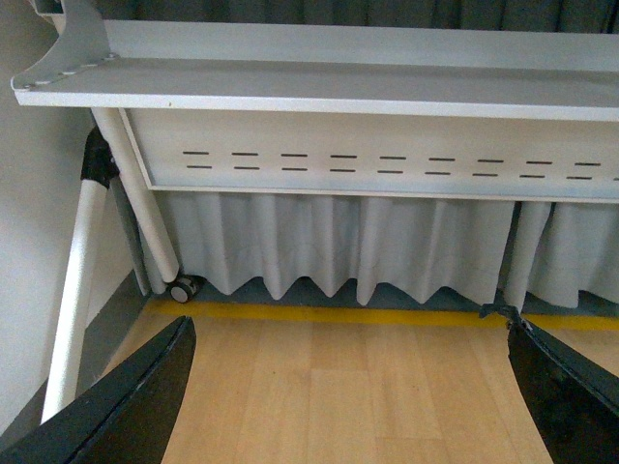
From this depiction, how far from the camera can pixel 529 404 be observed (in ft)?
0.292

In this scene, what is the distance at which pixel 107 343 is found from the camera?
745 mm

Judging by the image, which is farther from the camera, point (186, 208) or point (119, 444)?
point (186, 208)

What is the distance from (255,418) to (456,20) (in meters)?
0.788

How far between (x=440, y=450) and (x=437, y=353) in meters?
0.209

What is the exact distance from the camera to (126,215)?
32.79 inches

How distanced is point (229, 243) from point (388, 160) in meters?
0.383

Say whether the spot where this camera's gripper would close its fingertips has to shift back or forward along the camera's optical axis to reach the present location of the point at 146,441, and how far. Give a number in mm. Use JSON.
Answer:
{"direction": "back", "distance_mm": 25}

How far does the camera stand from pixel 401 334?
0.843 metres

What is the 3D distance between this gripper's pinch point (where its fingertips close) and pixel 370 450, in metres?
0.633

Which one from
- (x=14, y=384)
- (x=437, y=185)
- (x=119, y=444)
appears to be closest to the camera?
(x=119, y=444)

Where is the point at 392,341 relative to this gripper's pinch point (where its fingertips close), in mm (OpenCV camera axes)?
(169, 202, 727)

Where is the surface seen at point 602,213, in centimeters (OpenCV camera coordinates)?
(60.5, -5.1, 78.9)

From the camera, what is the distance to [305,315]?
0.887 m

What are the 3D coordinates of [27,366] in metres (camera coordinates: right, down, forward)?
(-0.432, 0.198, 0.586)

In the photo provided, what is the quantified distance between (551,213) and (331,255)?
1.534ft

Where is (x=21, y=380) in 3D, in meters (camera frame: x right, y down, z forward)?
(-0.432, 0.215, 0.574)

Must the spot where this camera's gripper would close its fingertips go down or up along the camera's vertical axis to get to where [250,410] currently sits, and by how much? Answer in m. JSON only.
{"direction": "down", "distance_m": 0.292}

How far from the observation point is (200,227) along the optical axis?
854 millimetres

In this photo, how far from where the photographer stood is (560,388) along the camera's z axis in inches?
3.13

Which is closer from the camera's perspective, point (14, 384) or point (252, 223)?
point (14, 384)

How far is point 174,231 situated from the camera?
863 millimetres

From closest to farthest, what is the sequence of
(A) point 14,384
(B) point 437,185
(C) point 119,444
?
(C) point 119,444, (A) point 14,384, (B) point 437,185

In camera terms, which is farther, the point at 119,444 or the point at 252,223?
the point at 252,223

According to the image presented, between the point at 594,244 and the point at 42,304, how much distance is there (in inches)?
43.00

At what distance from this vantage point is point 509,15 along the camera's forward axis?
65.7 cm

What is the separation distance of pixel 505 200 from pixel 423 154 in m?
0.203
